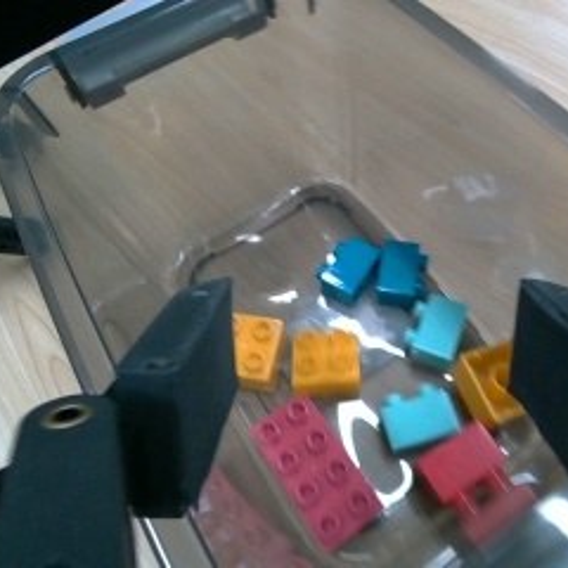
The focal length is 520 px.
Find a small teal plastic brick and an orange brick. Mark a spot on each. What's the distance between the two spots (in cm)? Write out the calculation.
Small teal plastic brick: at (420, 420), depth ~ 23.2 cm
Orange brick: at (259, 332), depth ~ 25.0 cm
Gap in the image plane ~ 8.4 cm
Depth gap = 25.0 - 23.2 = 1.8 cm
Total distance = sqrt(gap in the image plane**2 + depth gap**2) = sqrt(8.4**2 + 1.8**2) = 8.6 cm
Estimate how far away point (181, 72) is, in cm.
23.5
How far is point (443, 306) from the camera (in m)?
0.255
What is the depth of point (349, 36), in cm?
24.1
